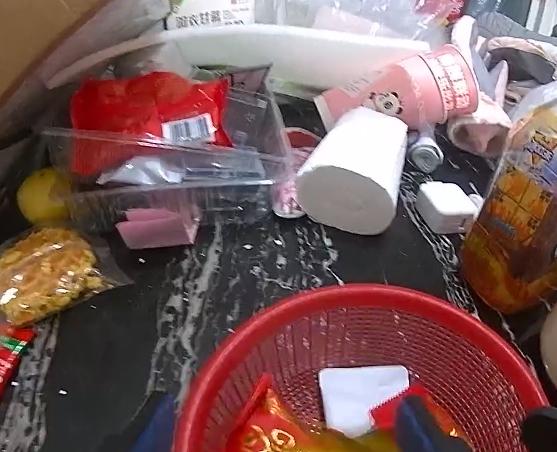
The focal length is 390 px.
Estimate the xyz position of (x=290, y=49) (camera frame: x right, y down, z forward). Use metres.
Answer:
(0.012, -0.196, 0.391)

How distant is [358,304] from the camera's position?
0.634ft

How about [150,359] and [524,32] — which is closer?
[150,359]

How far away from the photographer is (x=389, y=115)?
1.208ft

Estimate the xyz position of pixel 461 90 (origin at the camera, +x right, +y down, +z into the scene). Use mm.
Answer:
(195, -156, 367)

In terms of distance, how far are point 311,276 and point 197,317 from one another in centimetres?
8.8

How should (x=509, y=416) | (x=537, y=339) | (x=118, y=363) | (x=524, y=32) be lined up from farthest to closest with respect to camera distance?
(x=524, y=32) > (x=537, y=339) > (x=118, y=363) > (x=509, y=416)

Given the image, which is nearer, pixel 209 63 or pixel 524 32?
pixel 209 63

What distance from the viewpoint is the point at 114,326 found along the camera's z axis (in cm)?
23.6

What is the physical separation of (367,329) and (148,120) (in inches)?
9.47

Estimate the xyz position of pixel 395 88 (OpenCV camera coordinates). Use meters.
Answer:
(0.121, -0.150, 0.378)

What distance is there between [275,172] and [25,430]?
25.7 centimetres

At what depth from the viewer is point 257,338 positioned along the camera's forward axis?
0.17m

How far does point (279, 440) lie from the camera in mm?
143

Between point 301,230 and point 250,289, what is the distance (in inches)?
3.07

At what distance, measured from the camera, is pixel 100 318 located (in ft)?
0.79

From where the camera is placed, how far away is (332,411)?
18.4 centimetres

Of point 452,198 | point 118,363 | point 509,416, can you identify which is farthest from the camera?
point 452,198

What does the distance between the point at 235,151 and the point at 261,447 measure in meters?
0.22

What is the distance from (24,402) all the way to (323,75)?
1.406 feet

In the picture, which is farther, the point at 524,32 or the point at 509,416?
the point at 524,32

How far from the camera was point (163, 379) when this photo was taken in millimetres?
209

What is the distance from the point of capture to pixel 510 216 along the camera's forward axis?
8.77 inches
